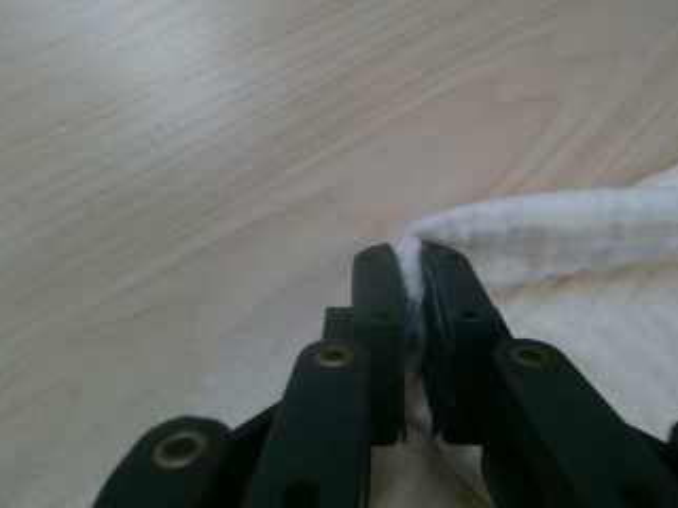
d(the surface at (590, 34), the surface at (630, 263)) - 4.3 in
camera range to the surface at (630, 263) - 4.4 in
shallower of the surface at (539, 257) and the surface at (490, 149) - the surface at (539, 257)
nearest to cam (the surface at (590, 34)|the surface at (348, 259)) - the surface at (348, 259)
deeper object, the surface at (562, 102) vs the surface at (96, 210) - the surface at (562, 102)
